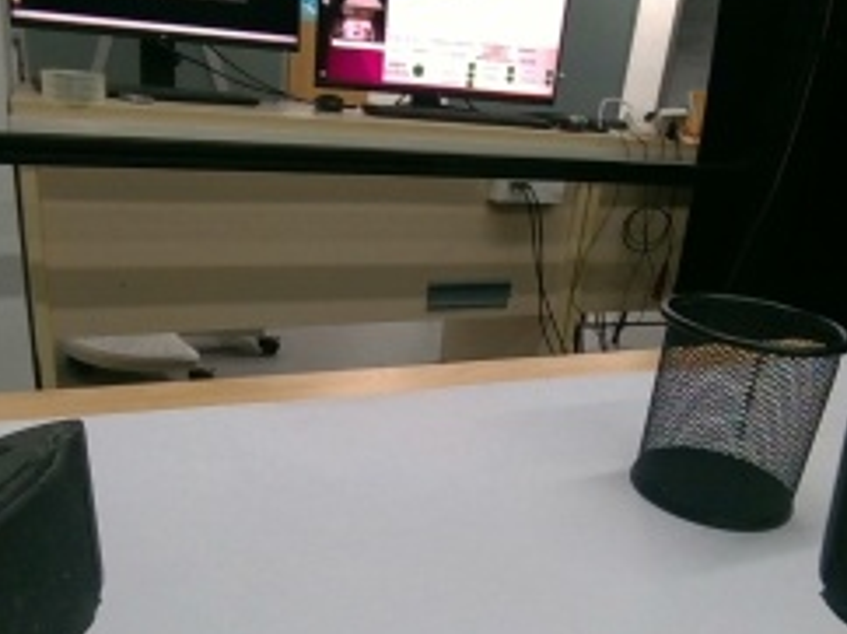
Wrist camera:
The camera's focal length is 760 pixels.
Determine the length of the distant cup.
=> 5.0 inches
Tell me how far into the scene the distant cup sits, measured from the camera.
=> 13.9 inches
